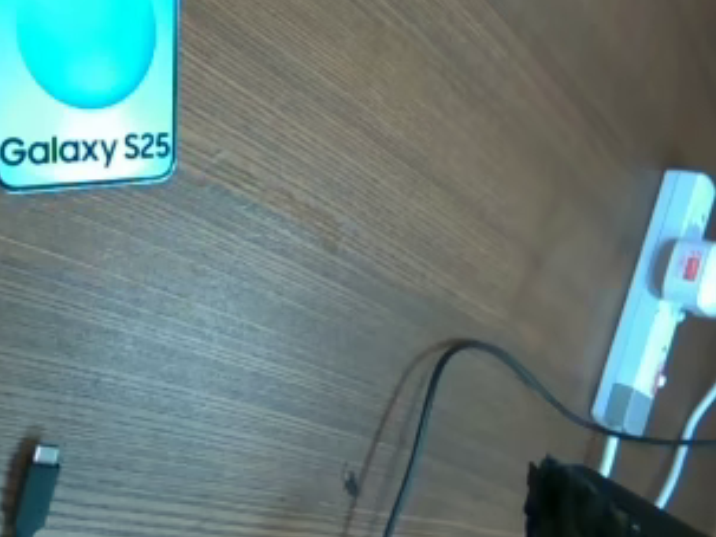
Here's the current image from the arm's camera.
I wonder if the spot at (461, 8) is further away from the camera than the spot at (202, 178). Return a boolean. true
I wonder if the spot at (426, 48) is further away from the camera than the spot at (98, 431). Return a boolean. true
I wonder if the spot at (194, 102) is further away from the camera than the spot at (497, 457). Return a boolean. false
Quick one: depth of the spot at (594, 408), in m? 0.614
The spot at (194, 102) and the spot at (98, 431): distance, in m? 0.126
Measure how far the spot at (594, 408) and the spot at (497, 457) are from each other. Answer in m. 0.133
